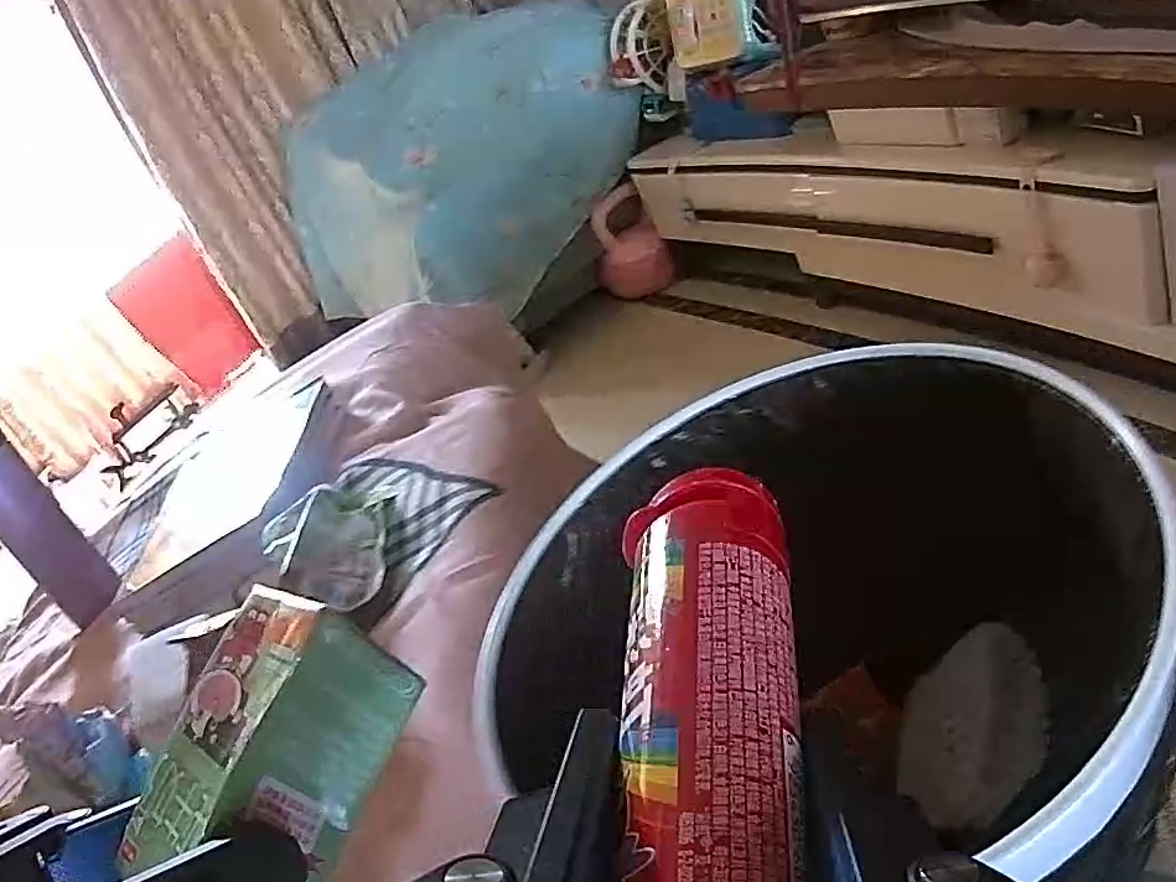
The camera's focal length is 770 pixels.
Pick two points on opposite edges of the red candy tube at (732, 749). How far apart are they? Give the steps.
Actual size ≈ 2.5 cm
Edge pixels: (620, 749), (799, 749)
Size in the image = 799 - 620 = 179 px
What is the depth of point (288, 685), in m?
0.13
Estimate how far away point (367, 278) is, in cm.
172.6
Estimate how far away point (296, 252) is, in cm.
196.6
